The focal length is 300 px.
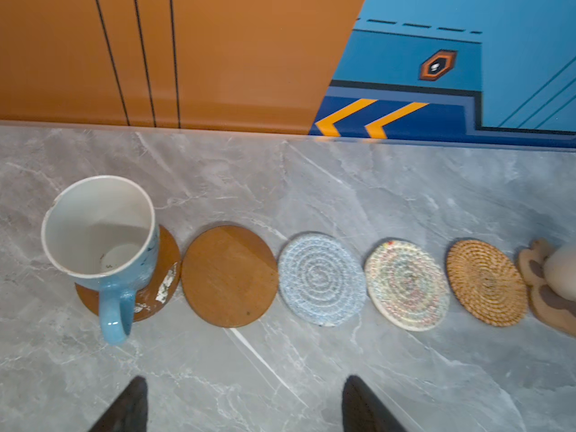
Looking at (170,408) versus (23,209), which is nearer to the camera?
(170,408)

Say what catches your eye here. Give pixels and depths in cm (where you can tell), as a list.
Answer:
- end brown disc [168, 260]: 32.1 cm
- blue cup [100, 236]

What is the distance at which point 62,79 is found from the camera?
13.59 inches

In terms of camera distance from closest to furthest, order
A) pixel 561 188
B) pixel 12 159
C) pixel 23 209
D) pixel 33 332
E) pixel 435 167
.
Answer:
pixel 33 332 → pixel 23 209 → pixel 12 159 → pixel 435 167 → pixel 561 188

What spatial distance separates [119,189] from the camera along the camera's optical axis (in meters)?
0.246

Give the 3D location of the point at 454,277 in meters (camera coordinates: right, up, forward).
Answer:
(0.205, -0.074, 0.417)

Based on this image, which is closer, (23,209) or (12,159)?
(23,209)

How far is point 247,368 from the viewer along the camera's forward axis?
0.307 metres

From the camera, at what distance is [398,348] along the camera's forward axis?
36.1cm

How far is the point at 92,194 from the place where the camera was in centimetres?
24.1

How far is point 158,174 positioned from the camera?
1.238 feet

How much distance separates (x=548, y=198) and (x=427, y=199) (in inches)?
8.47

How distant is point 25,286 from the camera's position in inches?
11.03

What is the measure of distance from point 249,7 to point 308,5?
6.3 centimetres

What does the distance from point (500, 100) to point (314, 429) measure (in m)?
0.509

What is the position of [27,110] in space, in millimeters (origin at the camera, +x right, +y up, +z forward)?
(-354, 134, 370)

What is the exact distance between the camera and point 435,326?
1.264ft

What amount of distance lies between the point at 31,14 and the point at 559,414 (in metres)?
0.693
